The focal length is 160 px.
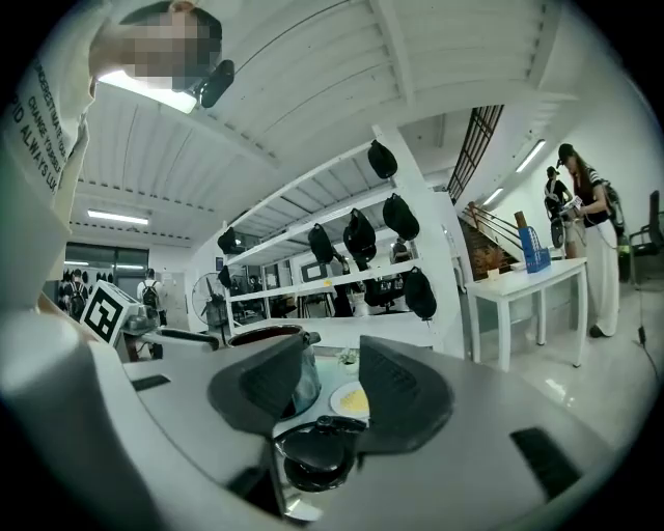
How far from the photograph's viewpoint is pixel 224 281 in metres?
1.61

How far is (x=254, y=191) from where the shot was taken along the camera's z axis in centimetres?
262.3

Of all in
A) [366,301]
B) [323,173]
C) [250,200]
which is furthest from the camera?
[250,200]

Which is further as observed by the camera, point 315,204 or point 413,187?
point 315,204

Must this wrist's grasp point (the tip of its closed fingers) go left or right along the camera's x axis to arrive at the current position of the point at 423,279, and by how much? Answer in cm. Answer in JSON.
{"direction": "right", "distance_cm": 45.7}

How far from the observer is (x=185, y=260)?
353.9cm

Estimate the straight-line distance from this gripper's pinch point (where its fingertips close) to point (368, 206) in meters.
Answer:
0.92

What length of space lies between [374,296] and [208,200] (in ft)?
11.18

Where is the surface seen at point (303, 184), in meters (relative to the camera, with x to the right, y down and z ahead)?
(-0.218, -0.663, 1.263)

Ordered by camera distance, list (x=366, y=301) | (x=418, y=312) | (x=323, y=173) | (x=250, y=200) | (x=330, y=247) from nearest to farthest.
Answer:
1. (x=418, y=312)
2. (x=330, y=247)
3. (x=323, y=173)
4. (x=366, y=301)
5. (x=250, y=200)

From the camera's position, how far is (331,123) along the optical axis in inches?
63.93

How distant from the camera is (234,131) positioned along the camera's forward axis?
140.0 centimetres

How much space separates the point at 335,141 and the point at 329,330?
2235mm

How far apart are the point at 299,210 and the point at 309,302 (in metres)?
2.50

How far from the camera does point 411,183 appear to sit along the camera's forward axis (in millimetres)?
1190

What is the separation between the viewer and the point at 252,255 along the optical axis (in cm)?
153.8

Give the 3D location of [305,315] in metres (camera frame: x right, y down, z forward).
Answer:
(-0.545, 1.281, 3.536)

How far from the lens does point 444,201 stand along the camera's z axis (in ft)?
9.51

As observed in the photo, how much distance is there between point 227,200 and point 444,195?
453.9 centimetres

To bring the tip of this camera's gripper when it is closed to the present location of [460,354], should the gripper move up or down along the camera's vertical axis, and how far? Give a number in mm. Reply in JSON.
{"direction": "down", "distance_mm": 673}

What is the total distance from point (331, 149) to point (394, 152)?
0.98 m

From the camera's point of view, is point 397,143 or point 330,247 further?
point 397,143

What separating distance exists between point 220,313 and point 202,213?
2.19 metres

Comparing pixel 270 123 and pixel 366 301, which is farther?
pixel 366 301

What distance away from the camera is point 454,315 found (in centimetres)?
97.6

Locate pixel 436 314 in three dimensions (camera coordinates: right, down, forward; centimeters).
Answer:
(54.9, 27.5, 69.0)

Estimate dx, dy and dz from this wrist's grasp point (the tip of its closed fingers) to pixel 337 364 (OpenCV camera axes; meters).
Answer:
(0.044, 0.379, 0.479)
